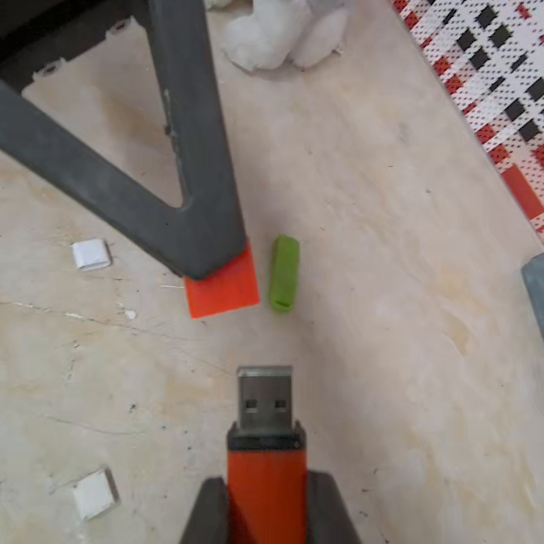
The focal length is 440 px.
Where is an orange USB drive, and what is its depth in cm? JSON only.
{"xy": [265, 436], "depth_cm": 9.1}
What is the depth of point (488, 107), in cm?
57.6
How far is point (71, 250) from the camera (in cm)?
27.9
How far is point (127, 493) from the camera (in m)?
0.24
